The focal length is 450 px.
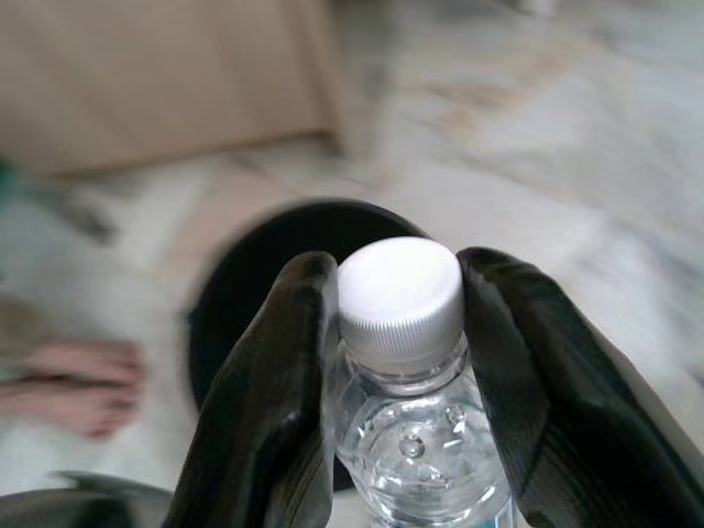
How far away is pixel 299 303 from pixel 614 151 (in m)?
0.90

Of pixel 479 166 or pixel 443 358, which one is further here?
pixel 479 166

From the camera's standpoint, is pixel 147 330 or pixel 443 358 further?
pixel 147 330

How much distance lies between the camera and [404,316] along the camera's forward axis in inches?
3.30

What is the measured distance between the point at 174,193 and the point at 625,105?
870 mm

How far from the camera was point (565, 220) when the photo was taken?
2.550ft

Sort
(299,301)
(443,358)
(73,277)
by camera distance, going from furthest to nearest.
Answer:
(73,277)
(443,358)
(299,301)

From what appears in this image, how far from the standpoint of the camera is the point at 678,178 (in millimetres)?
776

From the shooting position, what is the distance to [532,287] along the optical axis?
0.07 m

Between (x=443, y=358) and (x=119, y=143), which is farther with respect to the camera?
(x=119, y=143)

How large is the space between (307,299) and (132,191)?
0.95 m

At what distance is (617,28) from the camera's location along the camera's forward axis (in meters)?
0.84

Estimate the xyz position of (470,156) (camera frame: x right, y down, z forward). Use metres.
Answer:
(0.226, -0.191, 0.817)

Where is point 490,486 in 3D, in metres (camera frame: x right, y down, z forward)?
(0.034, 0.054, 0.105)

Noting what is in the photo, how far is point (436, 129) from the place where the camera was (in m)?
0.84

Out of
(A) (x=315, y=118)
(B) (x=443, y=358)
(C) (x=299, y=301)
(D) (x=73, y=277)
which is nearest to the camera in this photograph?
(C) (x=299, y=301)

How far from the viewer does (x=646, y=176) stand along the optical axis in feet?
2.57

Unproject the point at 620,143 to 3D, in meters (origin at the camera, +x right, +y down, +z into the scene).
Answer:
(0.494, -0.211, 0.796)

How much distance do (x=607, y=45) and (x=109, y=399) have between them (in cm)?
112.1

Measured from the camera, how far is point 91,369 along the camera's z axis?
77.7cm

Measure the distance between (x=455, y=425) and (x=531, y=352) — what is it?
0.152ft

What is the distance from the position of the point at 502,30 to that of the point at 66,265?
977 mm

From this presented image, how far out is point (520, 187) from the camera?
2.609ft
